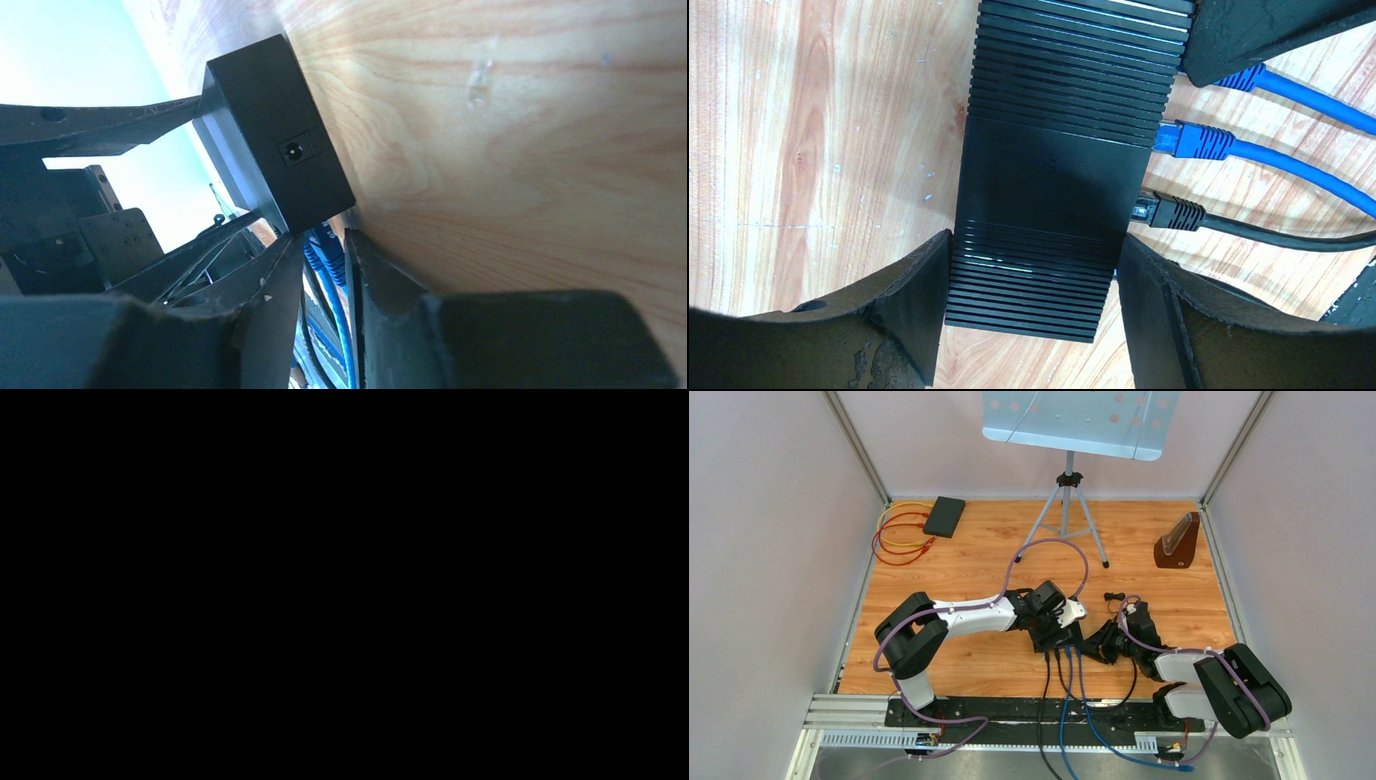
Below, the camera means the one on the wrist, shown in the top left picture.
Query: How far are the fingers' ends from the switch at (276, 155)? Reply in plain English.
Result: The gap between the jaw tips and the switch at (276, 155) is about 4.5 centimetres.
